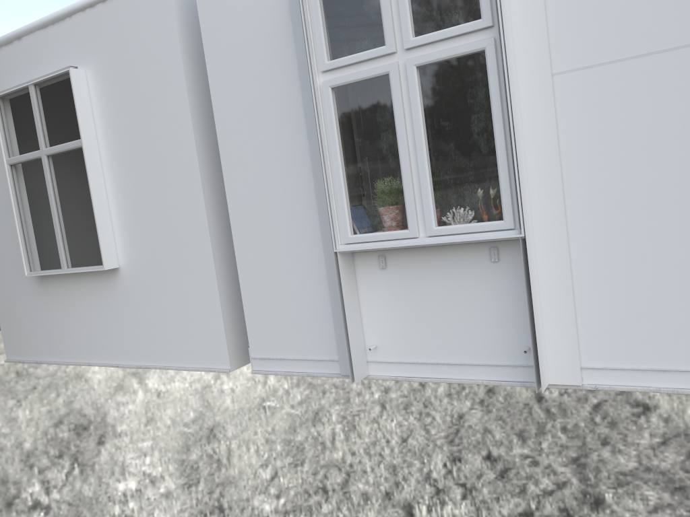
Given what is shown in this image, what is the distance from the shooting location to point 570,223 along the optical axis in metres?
2.93

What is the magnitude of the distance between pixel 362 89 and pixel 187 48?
152 centimetres

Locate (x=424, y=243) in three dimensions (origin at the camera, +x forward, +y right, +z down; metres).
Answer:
(3.16, 0.42, -0.07)

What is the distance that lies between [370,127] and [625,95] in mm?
1264

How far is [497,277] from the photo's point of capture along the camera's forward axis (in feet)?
10.4

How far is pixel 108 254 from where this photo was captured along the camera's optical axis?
4593 mm

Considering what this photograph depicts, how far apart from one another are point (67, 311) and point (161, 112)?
2.04m

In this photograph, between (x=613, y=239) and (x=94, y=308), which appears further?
(x=94, y=308)

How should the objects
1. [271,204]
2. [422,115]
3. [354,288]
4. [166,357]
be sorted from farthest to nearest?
[166,357], [271,204], [354,288], [422,115]

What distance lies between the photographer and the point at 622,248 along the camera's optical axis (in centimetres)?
283

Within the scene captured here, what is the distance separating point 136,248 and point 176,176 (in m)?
0.71

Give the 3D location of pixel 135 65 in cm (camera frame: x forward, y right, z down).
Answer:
(426, -149, -136)

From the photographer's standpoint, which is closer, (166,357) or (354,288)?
(354,288)

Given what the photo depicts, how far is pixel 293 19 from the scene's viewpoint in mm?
3519

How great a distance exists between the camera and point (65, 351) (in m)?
5.20

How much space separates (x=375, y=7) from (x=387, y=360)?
199cm

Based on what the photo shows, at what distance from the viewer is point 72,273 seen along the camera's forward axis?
16.4 feet

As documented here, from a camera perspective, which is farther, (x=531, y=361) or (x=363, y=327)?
(x=363, y=327)

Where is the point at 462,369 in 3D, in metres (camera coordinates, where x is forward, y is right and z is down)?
(3.34, 0.66, 0.64)

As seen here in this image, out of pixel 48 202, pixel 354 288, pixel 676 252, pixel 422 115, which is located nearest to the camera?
pixel 676 252

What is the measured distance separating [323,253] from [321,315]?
399 mm

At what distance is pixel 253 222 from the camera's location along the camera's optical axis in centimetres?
393

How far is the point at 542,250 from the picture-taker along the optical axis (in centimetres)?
300
